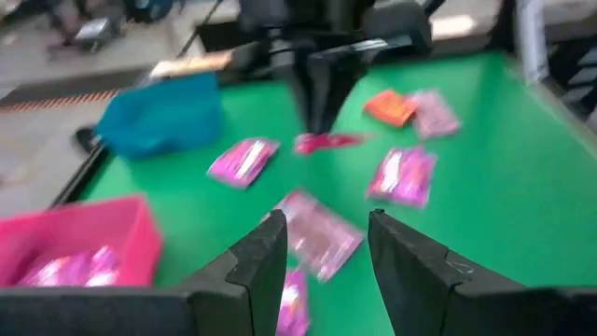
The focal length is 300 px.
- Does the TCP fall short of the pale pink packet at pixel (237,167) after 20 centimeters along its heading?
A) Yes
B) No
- A
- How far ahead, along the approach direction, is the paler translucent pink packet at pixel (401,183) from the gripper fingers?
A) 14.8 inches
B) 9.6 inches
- B
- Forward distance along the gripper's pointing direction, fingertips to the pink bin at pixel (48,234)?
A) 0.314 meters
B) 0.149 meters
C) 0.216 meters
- C
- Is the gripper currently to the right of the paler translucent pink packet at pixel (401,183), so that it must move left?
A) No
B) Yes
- A
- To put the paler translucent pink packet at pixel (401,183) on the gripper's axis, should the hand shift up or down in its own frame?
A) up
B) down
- B
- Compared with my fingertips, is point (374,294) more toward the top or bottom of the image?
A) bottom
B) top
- A
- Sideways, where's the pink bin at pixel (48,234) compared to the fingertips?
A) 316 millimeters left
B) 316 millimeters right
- A
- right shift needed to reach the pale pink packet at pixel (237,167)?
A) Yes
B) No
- B
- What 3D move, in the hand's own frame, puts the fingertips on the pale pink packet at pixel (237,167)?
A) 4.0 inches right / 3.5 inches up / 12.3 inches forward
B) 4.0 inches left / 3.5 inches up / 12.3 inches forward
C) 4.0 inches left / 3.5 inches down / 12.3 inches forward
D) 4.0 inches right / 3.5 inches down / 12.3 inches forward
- C
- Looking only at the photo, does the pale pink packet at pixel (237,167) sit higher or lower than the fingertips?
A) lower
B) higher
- B
